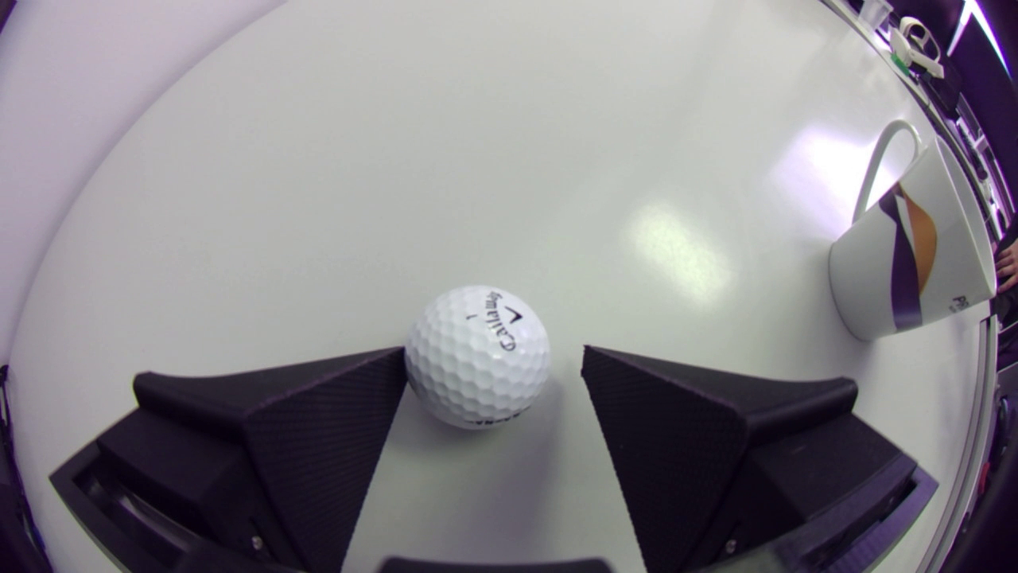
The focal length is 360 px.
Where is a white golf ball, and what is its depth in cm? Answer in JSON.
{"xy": [479, 352], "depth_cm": 8.8}
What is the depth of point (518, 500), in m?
0.11
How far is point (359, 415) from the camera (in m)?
0.08
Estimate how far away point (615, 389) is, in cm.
8.6
